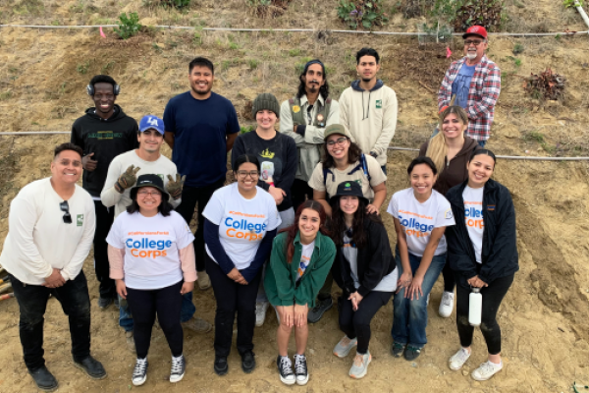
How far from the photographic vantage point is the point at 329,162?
407 centimetres

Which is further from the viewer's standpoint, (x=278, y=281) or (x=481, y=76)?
(x=481, y=76)

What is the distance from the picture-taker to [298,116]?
449cm

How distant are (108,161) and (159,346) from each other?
1.94m

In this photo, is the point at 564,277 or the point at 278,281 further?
the point at 564,277

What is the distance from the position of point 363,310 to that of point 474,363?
4.39 ft

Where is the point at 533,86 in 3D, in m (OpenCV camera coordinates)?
(4.20, -1.92, 7.38)

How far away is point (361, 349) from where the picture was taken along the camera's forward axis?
3938 mm

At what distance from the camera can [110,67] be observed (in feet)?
26.6

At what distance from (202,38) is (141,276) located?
6554 millimetres

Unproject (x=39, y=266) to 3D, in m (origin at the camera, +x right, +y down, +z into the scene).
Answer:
(-1.97, 0.54, 3.25)

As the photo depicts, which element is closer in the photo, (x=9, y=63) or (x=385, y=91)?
(x=385, y=91)

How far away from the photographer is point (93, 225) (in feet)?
11.7

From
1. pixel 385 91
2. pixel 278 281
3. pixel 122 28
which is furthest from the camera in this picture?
pixel 122 28

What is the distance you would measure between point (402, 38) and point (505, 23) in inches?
81.8

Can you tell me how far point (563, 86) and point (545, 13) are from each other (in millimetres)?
2617

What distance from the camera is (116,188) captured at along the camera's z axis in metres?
3.65

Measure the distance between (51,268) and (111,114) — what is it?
1.60 m

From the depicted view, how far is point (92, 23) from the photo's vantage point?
9.02 m

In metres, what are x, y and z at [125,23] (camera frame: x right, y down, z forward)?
(-3.44, -3.52, 8.54)

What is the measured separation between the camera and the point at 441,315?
4676mm

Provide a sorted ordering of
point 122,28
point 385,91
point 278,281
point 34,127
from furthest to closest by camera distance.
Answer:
point 122,28 → point 34,127 → point 385,91 → point 278,281

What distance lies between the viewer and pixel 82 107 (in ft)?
24.8
